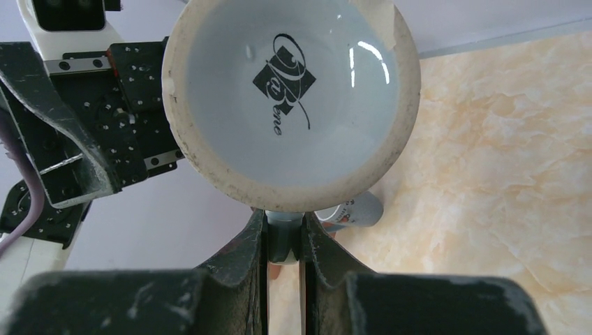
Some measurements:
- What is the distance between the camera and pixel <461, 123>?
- 38.5 centimeters.
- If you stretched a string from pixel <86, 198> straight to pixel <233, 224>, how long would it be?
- 63.2 centimeters.
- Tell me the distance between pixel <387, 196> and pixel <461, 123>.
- 14.2 centimeters.
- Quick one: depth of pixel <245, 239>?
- 10.0 centimeters.
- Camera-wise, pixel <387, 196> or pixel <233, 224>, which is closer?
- Pixel <387, 196>.
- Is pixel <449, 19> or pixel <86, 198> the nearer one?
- Pixel <86, 198>.
